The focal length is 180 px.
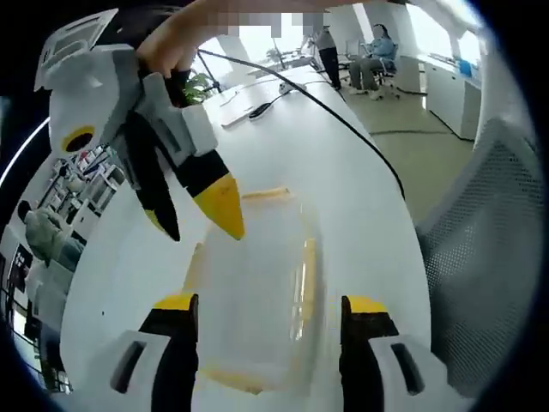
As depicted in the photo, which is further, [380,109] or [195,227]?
[380,109]

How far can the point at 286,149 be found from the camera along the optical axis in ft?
1.230

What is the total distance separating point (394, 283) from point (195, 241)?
0.991 feet

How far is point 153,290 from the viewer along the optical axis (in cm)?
25.2

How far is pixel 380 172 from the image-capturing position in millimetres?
254

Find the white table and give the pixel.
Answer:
(360, 223)

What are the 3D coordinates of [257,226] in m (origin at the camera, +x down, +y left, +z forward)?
(0.021, 0.022, 0.269)

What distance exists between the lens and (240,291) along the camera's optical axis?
0.211 m

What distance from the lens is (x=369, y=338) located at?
5.7 cm

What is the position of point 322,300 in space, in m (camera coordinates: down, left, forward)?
(0.095, -0.054, 0.174)

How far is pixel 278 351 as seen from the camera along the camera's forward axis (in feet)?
0.496

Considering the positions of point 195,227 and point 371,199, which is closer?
point 371,199

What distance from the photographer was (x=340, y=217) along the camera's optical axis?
0.231m

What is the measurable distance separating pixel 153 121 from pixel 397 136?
208.7 cm

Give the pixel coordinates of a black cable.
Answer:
[348, 124]

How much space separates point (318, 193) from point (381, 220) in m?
0.103

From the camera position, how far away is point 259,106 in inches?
26.20

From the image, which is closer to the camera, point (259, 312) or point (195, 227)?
point (259, 312)

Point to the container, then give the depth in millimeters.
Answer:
(257,296), 201 millimeters

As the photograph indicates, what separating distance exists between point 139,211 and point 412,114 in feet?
9.434
